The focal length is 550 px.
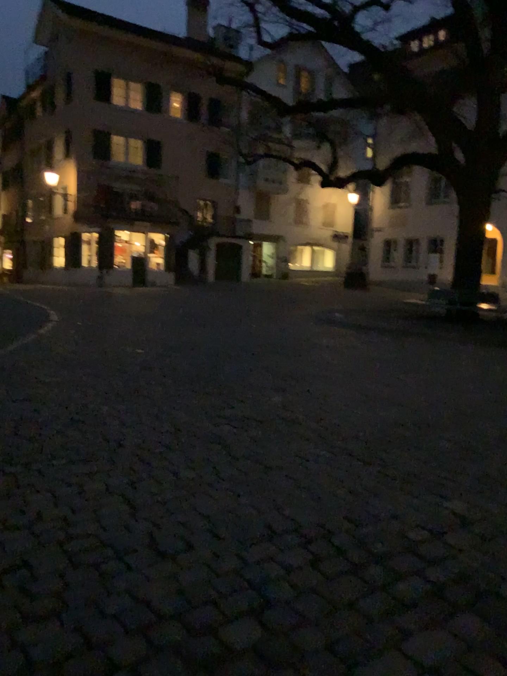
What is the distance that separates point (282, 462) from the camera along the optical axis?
3.62 meters

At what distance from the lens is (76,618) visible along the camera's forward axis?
1.98m

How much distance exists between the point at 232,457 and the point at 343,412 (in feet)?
5.11

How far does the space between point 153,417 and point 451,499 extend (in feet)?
7.73

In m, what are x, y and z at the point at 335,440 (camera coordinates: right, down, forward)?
(0.61, 0.82, 4.10)

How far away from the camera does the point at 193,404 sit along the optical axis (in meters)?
4.91

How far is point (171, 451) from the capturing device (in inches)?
146

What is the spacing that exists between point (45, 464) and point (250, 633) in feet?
6.32

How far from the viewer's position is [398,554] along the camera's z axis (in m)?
2.52

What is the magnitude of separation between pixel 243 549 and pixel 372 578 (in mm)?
575

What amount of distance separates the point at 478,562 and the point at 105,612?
1.62m

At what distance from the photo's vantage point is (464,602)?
2195 mm

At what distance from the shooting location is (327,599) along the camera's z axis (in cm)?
217

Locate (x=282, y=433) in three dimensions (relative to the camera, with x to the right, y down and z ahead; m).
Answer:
(0.23, 0.78, 4.23)

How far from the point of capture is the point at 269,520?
279 centimetres

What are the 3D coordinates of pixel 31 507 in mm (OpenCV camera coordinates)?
(-1119, 894, 2801)

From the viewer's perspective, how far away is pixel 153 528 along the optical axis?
8.68 ft
